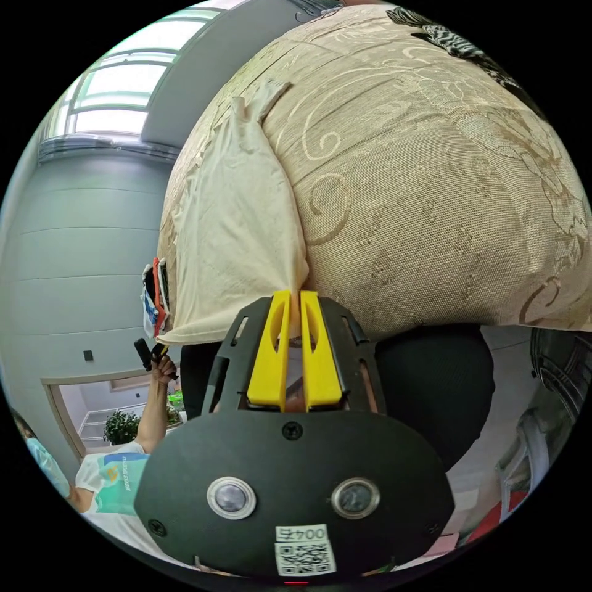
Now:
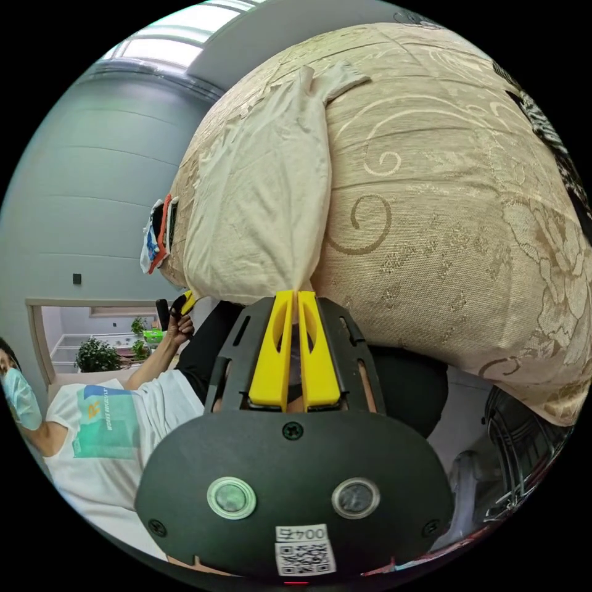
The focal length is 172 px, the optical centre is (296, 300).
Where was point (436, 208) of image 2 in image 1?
[391, 157]
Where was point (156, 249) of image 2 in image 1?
[156, 312]
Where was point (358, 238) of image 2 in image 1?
[324, 223]
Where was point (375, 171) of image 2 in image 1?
[319, 156]
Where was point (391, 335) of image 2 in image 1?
[401, 316]
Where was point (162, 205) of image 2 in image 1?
[151, 269]
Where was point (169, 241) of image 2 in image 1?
[166, 301]
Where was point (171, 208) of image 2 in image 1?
[160, 270]
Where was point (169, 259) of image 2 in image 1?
[170, 319]
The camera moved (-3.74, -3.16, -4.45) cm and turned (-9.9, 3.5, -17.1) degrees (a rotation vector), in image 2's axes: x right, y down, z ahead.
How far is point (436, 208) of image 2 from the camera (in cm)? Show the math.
Match in image 1: (391, 157)
Lens distortion: too large to triangulate
Depth by eye ≈ 17.6 cm
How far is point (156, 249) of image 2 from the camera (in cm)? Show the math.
Match in image 1: (156, 312)
Lens distortion: too large to triangulate
Depth by eye ≈ 92.8 cm
